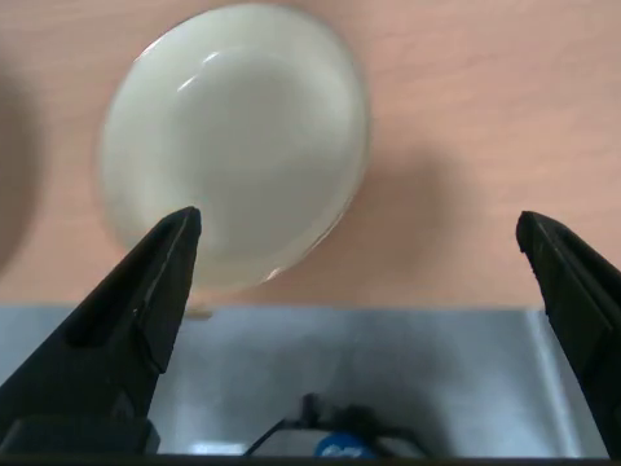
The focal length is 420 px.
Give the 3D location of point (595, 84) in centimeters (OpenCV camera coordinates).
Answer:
(14.3, -7.4, 20.3)

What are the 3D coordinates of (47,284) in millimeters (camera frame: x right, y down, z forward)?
(-161, 32, 266)

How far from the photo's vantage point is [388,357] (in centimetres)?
91.8

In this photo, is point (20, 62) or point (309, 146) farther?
point (20, 62)

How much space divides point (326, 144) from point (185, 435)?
3.333 feet

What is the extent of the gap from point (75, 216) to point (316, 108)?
167 millimetres

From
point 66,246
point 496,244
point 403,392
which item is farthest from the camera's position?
point 403,392

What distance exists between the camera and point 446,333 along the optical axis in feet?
2.915

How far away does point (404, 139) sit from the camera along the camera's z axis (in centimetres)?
22.4

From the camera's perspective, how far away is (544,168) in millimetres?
200

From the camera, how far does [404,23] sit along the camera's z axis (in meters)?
0.243

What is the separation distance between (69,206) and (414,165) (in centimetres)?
21.8

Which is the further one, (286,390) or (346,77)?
(286,390)

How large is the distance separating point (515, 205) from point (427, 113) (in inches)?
2.65

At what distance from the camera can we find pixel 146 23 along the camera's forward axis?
303mm

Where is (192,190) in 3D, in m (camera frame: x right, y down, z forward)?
(-0.069, -0.025, 0.252)

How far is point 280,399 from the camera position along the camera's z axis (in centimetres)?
97.9

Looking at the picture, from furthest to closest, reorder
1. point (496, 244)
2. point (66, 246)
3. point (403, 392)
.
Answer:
point (403, 392) → point (66, 246) → point (496, 244)

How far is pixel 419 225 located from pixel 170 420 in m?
1.013

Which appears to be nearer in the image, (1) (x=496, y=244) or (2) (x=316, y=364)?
(1) (x=496, y=244)

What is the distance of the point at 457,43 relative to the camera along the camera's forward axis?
9.06 inches

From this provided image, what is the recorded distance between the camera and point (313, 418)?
3.127 ft

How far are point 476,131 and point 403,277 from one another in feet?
0.280
